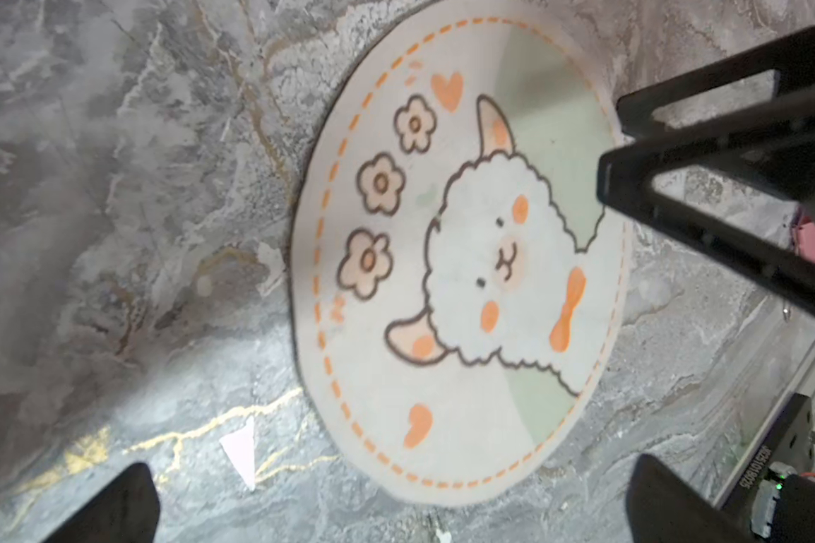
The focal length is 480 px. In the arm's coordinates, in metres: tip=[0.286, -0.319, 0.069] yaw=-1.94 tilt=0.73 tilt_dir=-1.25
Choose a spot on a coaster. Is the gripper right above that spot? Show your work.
Coaster: at (462, 250)
Going straight down, the gripper lands at: (290, 387)
Gap right in the picture ≈ 0.066 m
Gap up in the picture ≈ 0.033 m
Picture right, in the arm's axes = (cos(yaw), sin(yaw)) = (cos(-1.94), sin(-1.94)) = (-0.361, -0.933)
Picture up, in the arm's axes = (-sin(yaw), cos(yaw)) = (0.933, -0.361)
Move = gap right * picture right + gap up * picture up = 0.066 * (-0.361, -0.933) + 0.033 * (0.933, -0.361) = (0.007, -0.073) m
Goal = tip + move = (0.286, -0.319) + (0.007, -0.073) = (0.293, -0.392) m
Length of the move = sqrt(0.007^2 + (-0.073)^2) = 0.073 m
Lined up (within 0.02 m)? 0.073 >= 0.02, so no
